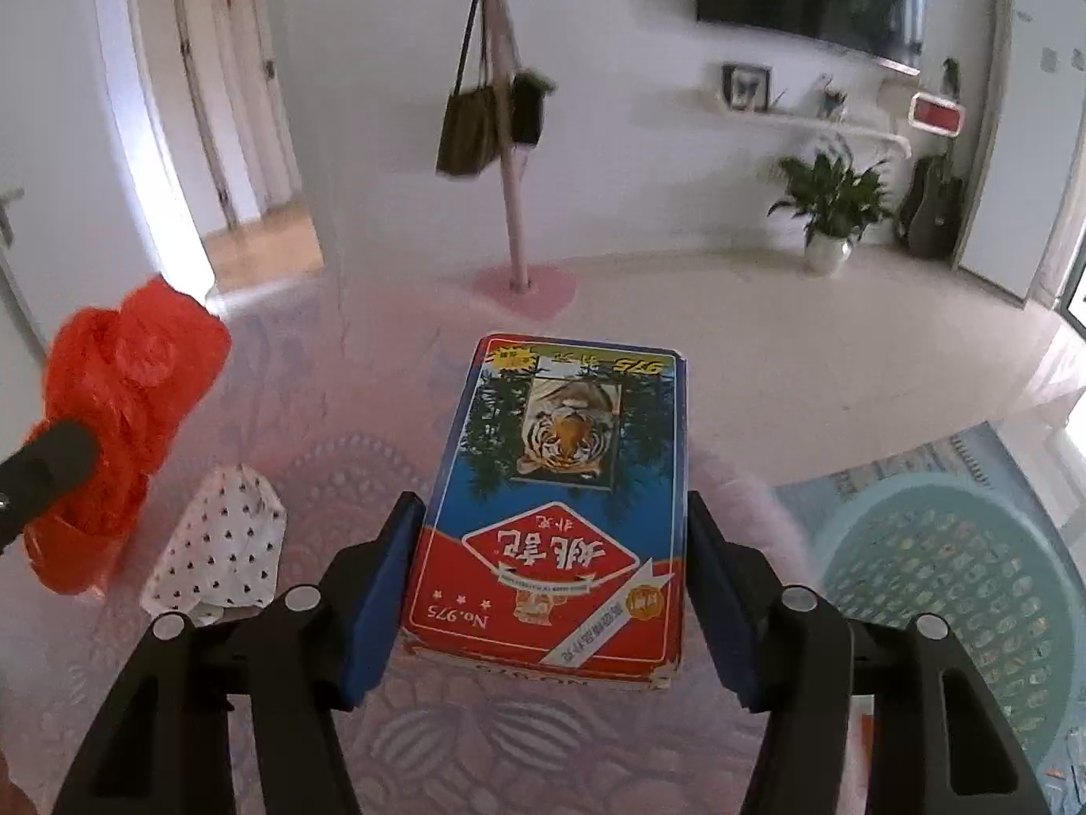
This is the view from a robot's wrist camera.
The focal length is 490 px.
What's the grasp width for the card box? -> 0.06 m
